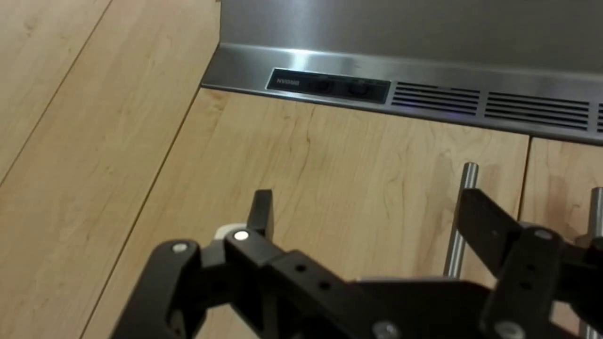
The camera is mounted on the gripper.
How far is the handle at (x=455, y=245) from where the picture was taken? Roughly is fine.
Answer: 0.29 metres
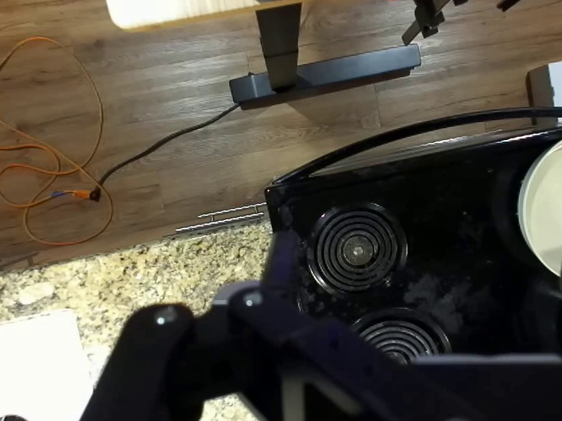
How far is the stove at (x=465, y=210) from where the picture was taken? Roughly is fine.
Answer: 0.89 metres
